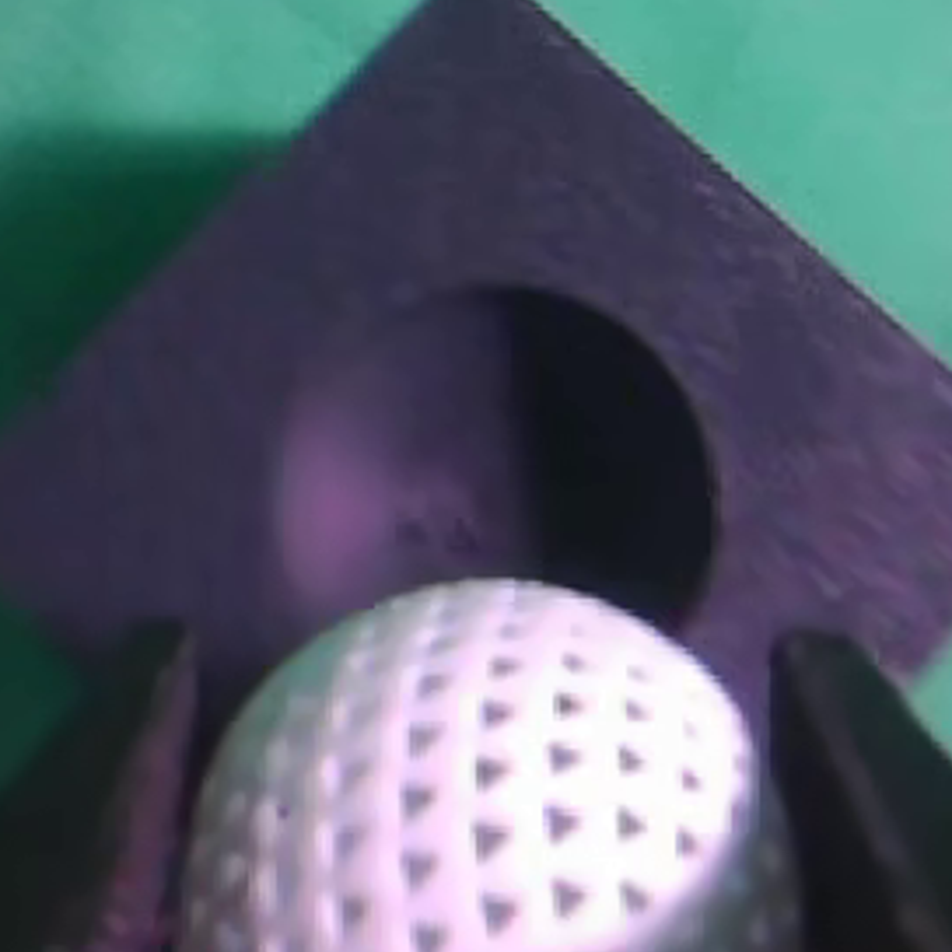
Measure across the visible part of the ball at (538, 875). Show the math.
True span: about 3.4 cm
Edge pixels: (187, 875), (789, 875)
Span in the image = 789 - 187 = 602 px
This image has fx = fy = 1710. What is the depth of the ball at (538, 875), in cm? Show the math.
Distance = focal length * true span / span in the image = 1710 * 3.4 / 602 = 9.7 cm
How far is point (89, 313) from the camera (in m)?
0.258
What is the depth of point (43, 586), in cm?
16.9
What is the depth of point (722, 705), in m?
0.108
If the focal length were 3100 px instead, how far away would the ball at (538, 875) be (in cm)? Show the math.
Distance = focal length * true span / span in the image = 3100 * 3.4 / 602 = 17.5 cm
